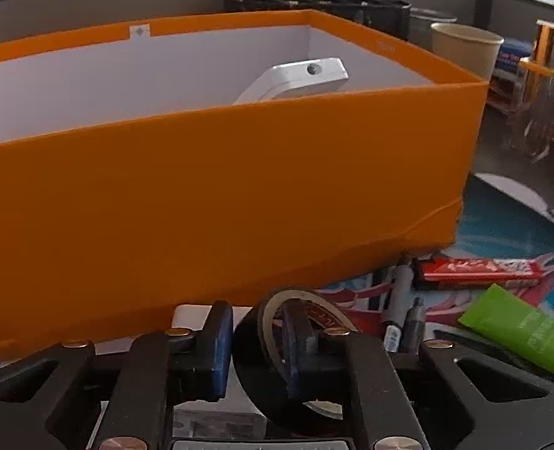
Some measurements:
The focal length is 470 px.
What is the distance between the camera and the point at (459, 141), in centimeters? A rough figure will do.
~22 centimeters

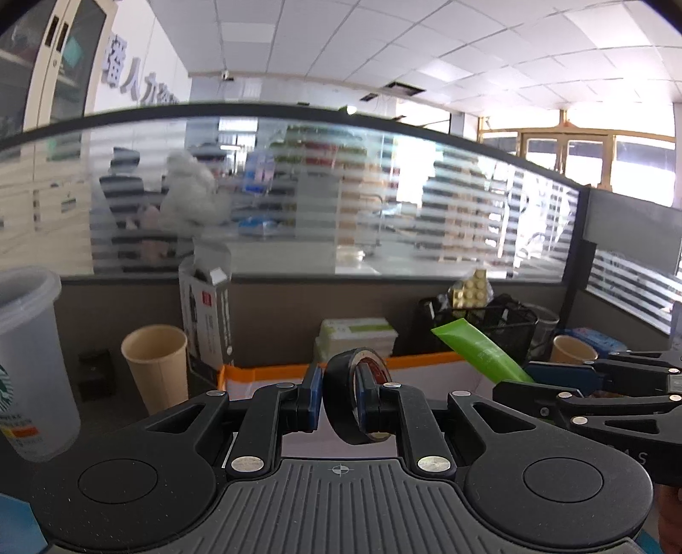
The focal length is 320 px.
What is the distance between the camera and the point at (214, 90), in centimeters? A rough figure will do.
~369 centimeters

